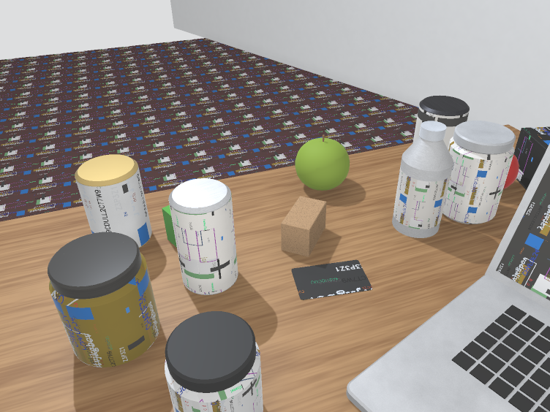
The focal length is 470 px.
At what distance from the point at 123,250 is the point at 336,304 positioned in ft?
0.78

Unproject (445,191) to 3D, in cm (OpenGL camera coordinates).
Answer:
(21.6, 1.9, -59.1)

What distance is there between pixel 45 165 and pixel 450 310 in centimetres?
262.8

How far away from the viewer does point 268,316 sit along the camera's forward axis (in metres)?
0.51

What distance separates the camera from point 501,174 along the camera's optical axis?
0.60m

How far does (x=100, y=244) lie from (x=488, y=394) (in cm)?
38.1

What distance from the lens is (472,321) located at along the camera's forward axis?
485 mm

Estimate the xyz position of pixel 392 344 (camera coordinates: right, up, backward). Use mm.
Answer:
(120, -141, -477)

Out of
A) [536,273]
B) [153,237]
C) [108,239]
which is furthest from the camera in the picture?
[153,237]

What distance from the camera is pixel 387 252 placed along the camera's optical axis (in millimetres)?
598

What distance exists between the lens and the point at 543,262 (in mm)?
499

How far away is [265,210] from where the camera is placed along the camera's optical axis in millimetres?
680

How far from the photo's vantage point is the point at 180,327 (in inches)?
14.76

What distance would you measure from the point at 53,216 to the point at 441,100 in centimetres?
60.7

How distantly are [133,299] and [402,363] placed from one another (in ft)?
0.85

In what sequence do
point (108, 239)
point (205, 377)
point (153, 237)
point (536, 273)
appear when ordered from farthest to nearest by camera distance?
point (153, 237)
point (536, 273)
point (108, 239)
point (205, 377)

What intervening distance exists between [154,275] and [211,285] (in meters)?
0.09

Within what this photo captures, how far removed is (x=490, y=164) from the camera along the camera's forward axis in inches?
23.00

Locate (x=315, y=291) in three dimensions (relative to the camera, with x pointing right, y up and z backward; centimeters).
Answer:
(4.7, -9.9, -54.1)

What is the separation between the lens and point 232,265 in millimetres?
535

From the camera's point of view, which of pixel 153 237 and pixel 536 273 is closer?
pixel 536 273

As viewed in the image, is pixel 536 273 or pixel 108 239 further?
pixel 536 273
